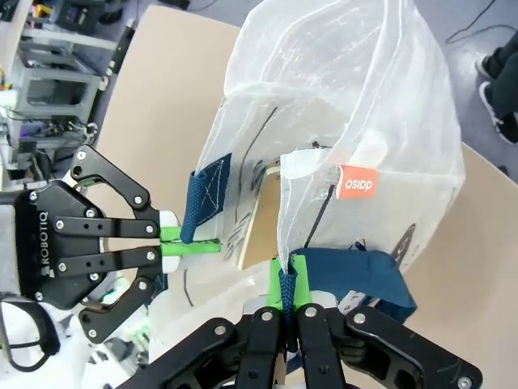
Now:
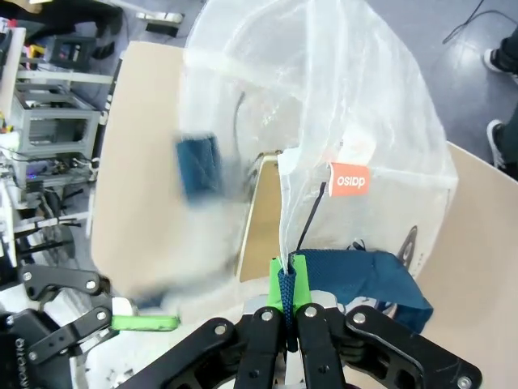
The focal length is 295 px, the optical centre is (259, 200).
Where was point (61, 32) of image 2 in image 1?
out of view
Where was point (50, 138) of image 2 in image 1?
[47, 99]
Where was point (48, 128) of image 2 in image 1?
[46, 89]
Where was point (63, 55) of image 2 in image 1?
[69, 17]
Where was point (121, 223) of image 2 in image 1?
hidden
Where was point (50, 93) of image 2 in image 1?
[52, 54]
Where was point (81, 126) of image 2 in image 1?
[80, 89]
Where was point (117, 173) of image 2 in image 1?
[120, 136]
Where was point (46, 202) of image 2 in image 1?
[37, 164]
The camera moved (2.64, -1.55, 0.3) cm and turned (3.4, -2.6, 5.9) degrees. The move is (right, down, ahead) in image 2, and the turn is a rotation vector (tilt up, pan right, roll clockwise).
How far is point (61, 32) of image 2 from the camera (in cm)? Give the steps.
Same point in image 1: out of view, so can't triangulate
Estimated depth ≈ 195.1 cm
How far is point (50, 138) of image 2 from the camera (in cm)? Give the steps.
Same point in image 1: (47, 99)
Lens distortion: too large to triangulate
Estimated depth ≈ 198.5 cm
